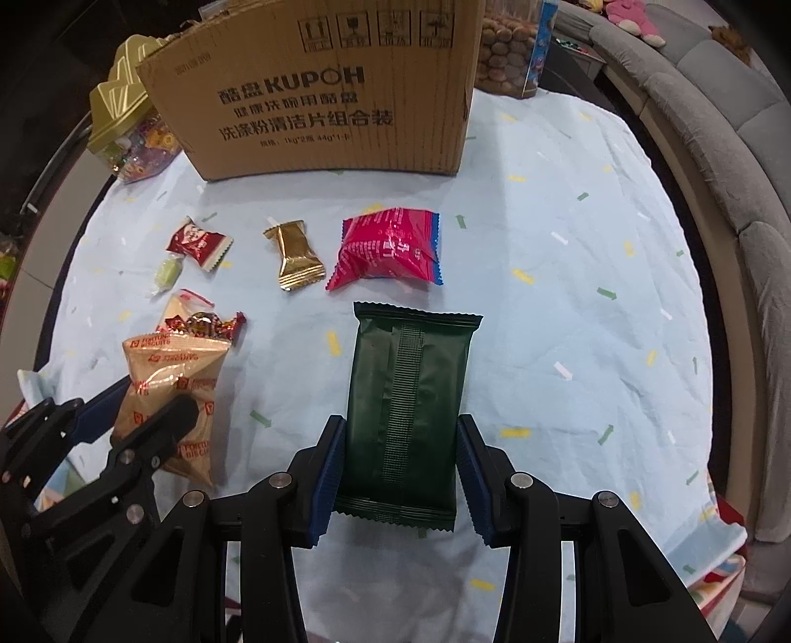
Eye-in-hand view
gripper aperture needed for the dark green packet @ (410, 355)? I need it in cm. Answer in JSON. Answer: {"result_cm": 4.3}
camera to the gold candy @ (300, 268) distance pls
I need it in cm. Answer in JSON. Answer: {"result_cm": 17.9}
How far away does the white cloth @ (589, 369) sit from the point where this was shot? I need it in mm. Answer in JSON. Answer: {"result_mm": 163}
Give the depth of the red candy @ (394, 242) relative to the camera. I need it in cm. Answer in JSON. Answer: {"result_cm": 15.4}
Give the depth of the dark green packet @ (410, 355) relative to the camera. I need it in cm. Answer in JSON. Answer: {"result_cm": 12.1}
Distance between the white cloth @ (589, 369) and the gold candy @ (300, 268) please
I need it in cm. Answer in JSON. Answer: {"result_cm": 19.0}
